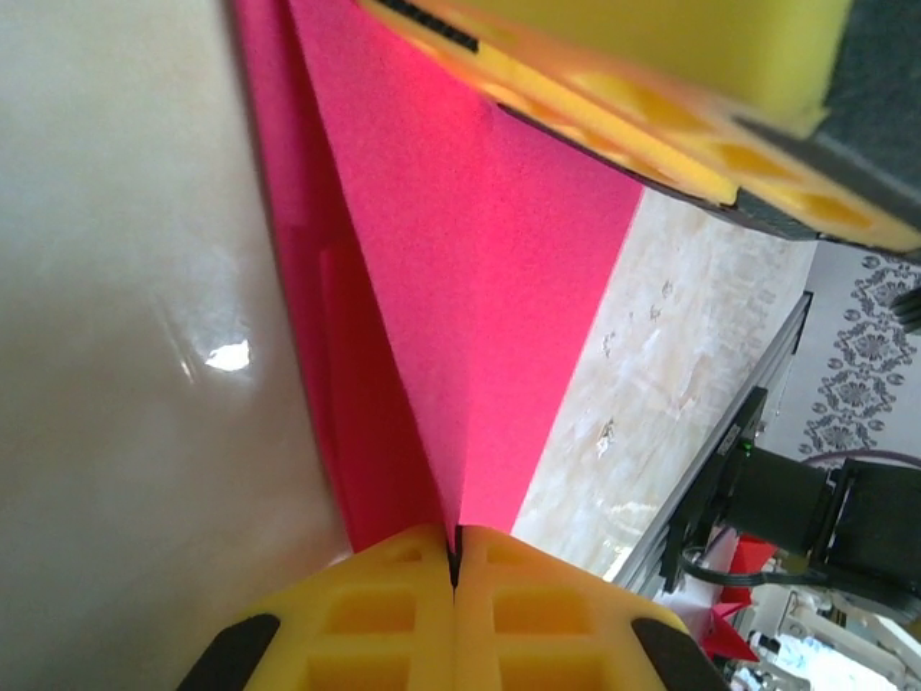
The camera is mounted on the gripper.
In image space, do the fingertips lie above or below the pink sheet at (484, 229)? Below
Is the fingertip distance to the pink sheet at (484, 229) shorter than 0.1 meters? Yes
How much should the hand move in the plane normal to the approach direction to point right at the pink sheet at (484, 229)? Right by 0.005 meters / up by 0.048 meters
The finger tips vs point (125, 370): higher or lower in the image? Lower
